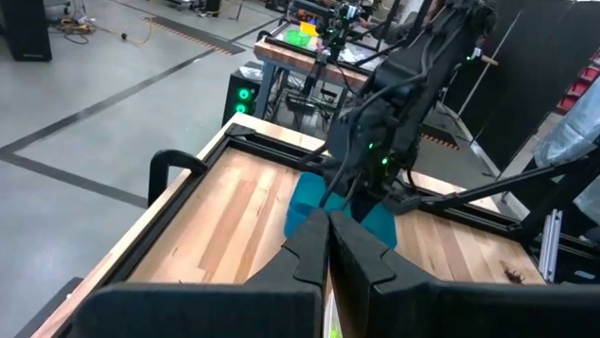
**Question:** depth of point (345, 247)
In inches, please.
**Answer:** 3 inches

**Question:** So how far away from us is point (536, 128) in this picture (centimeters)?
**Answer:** 293 centimeters

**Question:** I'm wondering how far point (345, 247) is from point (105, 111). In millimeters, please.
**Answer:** 2669 millimeters

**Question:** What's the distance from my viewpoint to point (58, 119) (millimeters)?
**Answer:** 2038 millimeters

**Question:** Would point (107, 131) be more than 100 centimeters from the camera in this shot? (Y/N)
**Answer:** Y

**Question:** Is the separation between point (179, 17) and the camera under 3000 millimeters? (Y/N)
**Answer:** N

